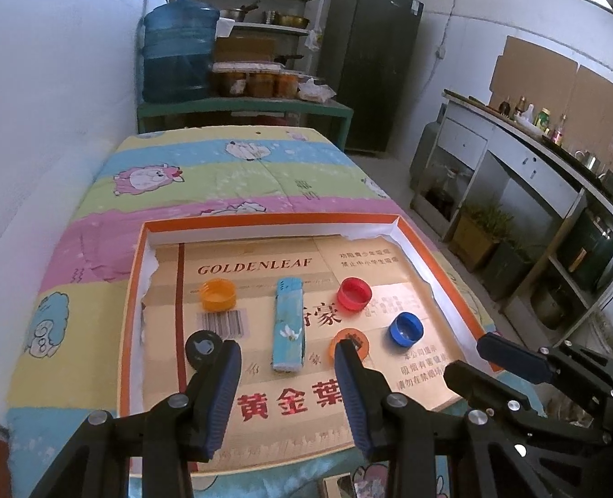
Of pixel (x=447, y=231) and pixel (x=224, y=454), which has the smaller depth?

pixel (x=224, y=454)

Let me know whether pixel (x=206, y=144) is farther from the camera than 100 centimetres. (Y/N)

N

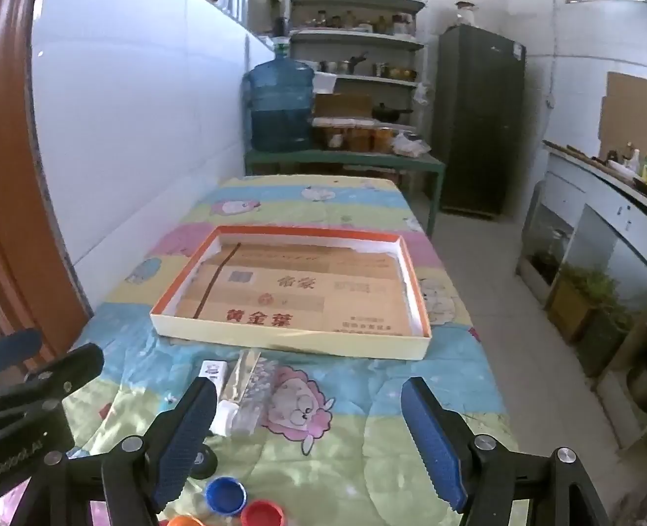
Of pixel (x=68, y=337) and pixel (x=257, y=75), which has the smaller depth?

pixel (x=68, y=337)

Let me know whether pixel (x=269, y=149) is farther from the camera than 200 centimetres. (Y/N)

N

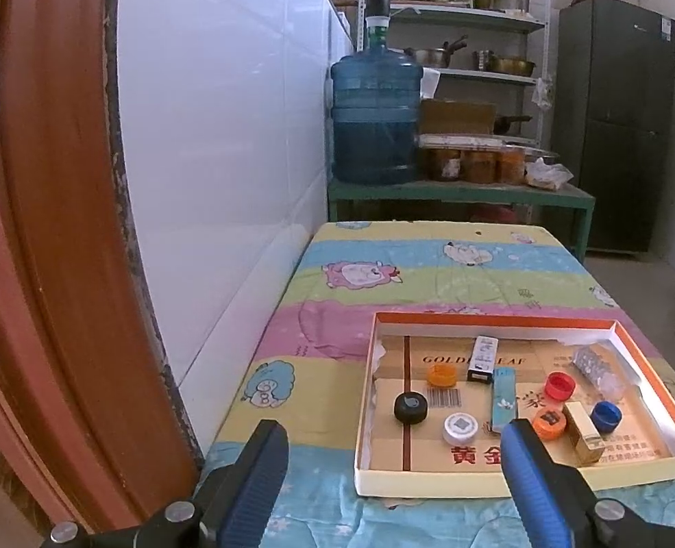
Of pixel (x=534, y=189) and pixel (x=508, y=280), which has the smaller depth?

pixel (x=508, y=280)

Let me know whether pixel (x=657, y=216) is farther from the camera than 340 centimetres. (Y/N)

N

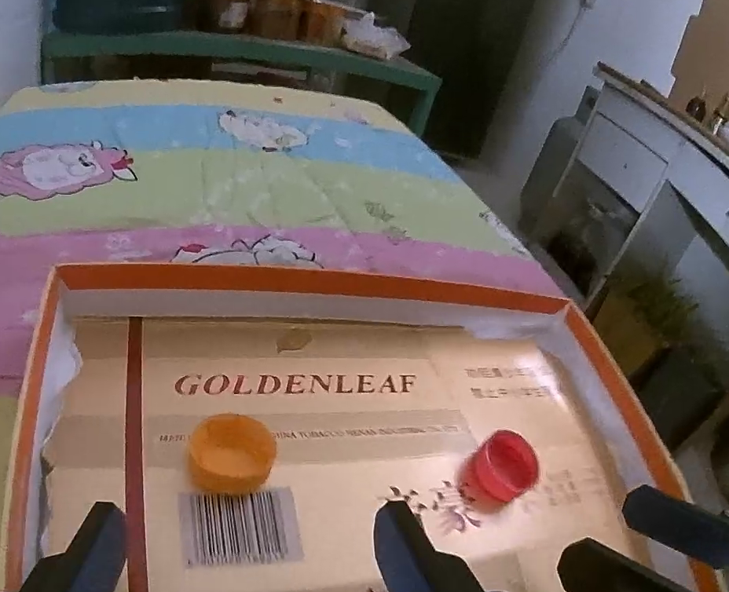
Of pixel (x=434, y=78) and pixel (x=496, y=47), which has the smaller depth?

pixel (x=434, y=78)

Let me know whether pixel (x=93, y=93) is farther from the camera than 80 centimetres. (Y/N)

N

